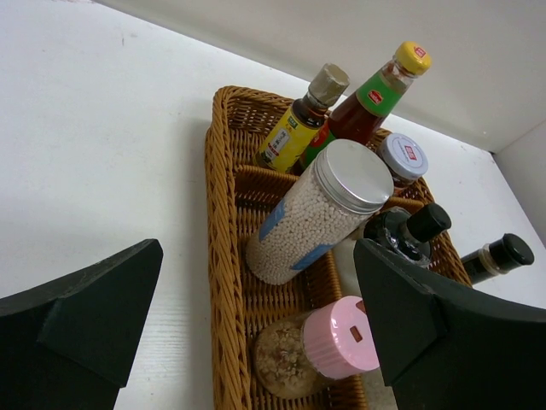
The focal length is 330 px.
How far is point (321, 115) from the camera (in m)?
0.32
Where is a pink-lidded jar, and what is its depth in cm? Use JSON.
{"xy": [317, 348], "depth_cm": 21.2}
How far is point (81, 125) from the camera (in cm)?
33.9
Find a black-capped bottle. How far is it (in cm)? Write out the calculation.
Pixel: (499, 256)
Edges: (492, 242), (503, 274)
Span in pixels = √((503 − 492)² + (274 − 242)²) = 34 px
Physical span ≈ 3.9 cm
Distance from the camera = focal length × physical span / span in pixels = 330 × 3.9 / 34 = 37.9 cm
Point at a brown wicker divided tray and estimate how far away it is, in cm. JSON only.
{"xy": [243, 192], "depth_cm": 35.2}
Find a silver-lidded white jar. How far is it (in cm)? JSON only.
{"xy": [345, 185], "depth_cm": 21.6}
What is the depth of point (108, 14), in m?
0.45
